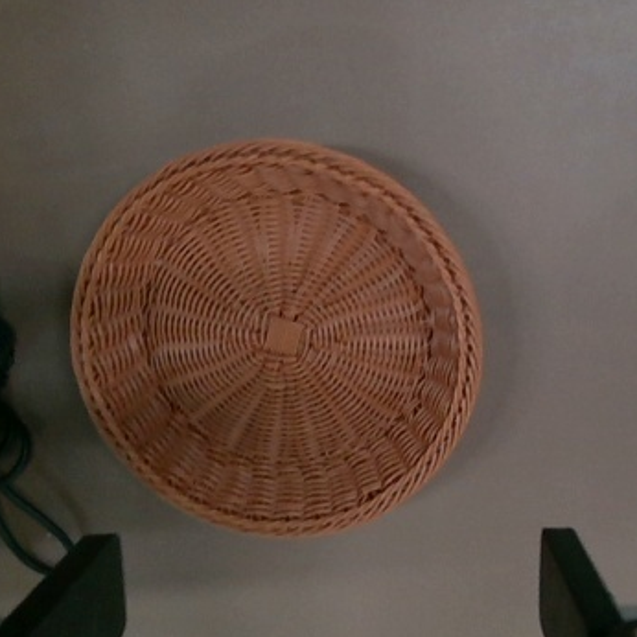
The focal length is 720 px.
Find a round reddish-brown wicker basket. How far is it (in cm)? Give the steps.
Pixel: (277, 335)
Opposite edges: (72, 337), (481, 337)
Apparent size = 481 - 72 = 409 px
Real size ≈ 28.7 cm
Depth = focal length · real size / apparent size = 720 · 28.7 / 409 = 50.5 cm
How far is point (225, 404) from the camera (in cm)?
56.0
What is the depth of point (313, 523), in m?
0.539
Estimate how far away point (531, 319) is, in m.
0.557
